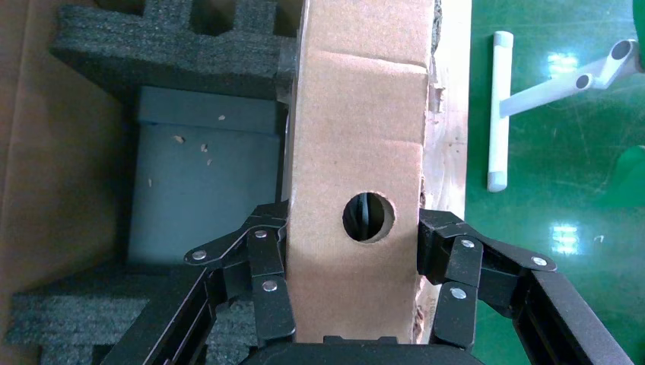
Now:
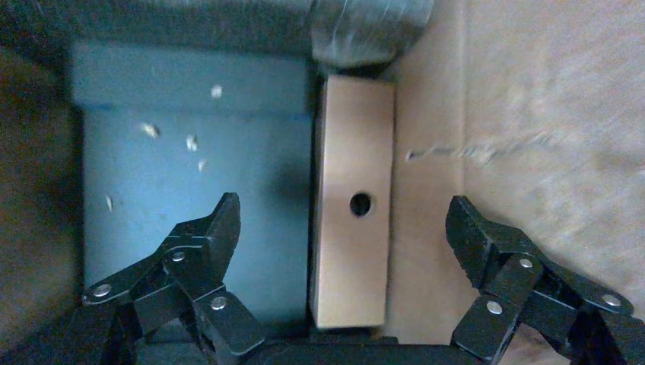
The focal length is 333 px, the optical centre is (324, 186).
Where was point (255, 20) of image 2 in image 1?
[245, 82]
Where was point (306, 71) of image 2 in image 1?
[275, 109]
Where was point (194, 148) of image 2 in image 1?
[205, 151]
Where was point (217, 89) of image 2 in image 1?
[222, 117]
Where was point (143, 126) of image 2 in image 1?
[175, 136]
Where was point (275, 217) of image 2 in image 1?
[252, 197]
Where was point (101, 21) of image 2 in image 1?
[161, 78]
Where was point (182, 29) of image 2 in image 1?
[205, 84]
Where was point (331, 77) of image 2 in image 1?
[288, 113]
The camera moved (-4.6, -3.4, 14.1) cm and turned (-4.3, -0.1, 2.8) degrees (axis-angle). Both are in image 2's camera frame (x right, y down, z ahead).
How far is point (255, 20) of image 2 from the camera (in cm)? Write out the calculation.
Same point in image 1: (245, 82)
Lens distortion: small
With the camera's turn undone = (245, 82) rotated by (4.3, 0.1, -2.8) degrees = (238, 58)
Disparity in y = 58 - 20 = 38 px
Pixels from centre = 58 - 186 = -128 px
Depth = (focal length * move down - pixels from centre * move ahead) / disparity = (333 * (-3.4) - (-128) * 14.1) / 38 = (-1132.2 - (-1804.8)) / 38 = 672.6 / 38 = 17.7 cm
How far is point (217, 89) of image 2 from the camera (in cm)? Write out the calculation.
Same point in image 1: (222, 117)
Lens distortion: small
With the camera's turn undone = (222, 117) rotated by (4.3, 0.1, -2.8) degrees = (217, 96)
Disparity in y = 96 - 89 = 7 px, too small to triangulate
Depth: about 21.6 cm
